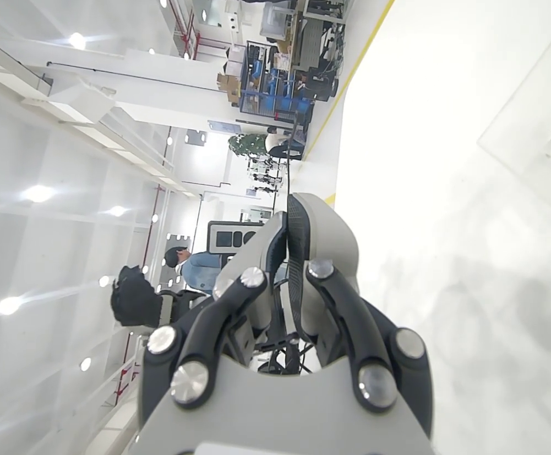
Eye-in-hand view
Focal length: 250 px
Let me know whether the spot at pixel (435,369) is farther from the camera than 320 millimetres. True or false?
False.
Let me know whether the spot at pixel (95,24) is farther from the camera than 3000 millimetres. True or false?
True.
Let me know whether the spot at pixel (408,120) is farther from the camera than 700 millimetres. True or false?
False.
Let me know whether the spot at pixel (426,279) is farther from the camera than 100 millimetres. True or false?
True.
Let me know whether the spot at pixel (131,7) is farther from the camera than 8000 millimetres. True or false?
False.
